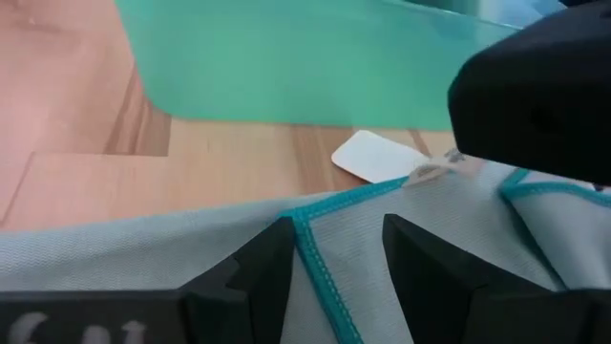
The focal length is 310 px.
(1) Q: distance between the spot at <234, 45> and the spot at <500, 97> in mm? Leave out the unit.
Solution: 94
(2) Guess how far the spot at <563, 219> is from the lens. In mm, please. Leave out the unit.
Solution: 148
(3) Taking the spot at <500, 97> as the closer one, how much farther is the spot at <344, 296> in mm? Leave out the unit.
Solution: 39
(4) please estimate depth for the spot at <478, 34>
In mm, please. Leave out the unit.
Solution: 130
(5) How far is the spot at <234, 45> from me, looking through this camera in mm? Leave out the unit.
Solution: 119
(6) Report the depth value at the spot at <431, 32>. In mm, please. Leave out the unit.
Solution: 128
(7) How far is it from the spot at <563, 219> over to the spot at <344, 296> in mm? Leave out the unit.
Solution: 119
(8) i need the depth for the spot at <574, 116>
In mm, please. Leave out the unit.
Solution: 61
